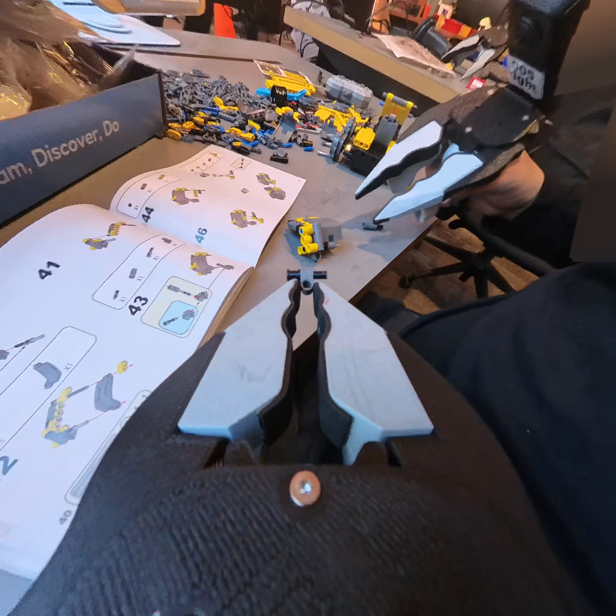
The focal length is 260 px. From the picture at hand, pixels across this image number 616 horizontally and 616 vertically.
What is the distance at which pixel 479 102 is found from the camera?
0.240 metres

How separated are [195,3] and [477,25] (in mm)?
6149

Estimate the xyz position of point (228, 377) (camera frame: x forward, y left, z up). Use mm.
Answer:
(77, 24, -21)

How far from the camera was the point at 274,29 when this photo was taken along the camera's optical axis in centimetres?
186.2

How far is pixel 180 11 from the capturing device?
477mm

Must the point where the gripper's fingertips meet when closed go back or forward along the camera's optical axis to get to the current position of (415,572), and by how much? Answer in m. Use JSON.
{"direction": "back", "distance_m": 0.112}

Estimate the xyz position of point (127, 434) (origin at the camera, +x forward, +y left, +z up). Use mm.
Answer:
(62, 44, -31)

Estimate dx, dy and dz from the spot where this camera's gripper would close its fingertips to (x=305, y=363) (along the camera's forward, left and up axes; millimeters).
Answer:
(38, 2, -56)

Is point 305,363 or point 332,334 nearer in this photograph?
point 332,334

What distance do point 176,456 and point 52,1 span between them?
0.743 meters

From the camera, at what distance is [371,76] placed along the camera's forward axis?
2.369ft

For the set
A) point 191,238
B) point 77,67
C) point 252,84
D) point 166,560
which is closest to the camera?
point 166,560

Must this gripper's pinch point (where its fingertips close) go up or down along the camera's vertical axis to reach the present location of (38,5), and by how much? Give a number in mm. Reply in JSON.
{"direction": "up", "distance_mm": 233}

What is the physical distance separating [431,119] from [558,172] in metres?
0.886

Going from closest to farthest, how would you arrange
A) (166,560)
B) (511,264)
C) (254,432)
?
(166,560), (254,432), (511,264)

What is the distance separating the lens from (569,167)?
32.08 inches

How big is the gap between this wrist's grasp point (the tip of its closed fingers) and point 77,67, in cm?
34.3

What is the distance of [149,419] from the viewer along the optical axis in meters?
0.066

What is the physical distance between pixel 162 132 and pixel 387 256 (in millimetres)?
303

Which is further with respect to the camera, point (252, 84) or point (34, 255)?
point (252, 84)

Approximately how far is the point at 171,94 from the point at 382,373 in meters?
0.482

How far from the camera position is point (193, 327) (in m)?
0.156

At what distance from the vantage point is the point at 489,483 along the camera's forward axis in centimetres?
5.4

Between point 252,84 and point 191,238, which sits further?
point 252,84

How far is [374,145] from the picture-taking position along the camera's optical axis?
38.3cm

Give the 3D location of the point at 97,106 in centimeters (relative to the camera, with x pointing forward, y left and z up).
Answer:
(21.7, 17.7, 16.9)

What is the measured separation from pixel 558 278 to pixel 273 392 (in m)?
0.258
